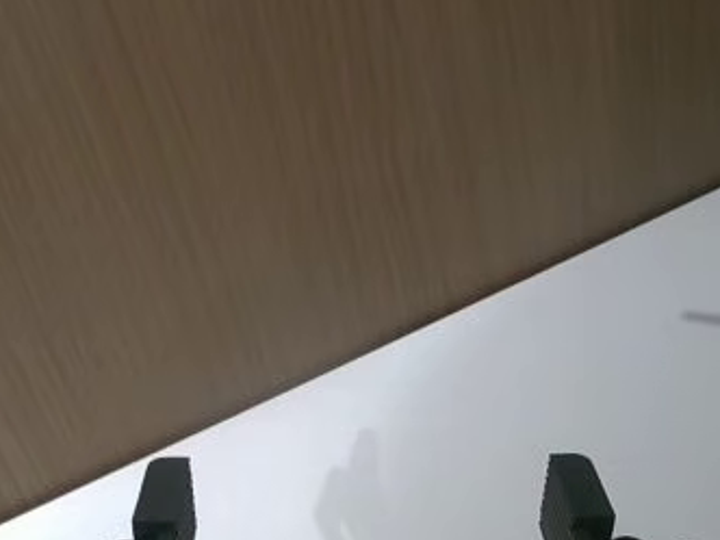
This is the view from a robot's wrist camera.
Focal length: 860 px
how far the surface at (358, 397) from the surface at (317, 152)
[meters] 0.116
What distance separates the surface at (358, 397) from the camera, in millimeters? 406
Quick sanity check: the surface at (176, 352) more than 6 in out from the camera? yes
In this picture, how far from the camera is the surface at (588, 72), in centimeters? 44.5
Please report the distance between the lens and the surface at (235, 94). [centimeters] 36.2
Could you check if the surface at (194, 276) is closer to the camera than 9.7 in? no
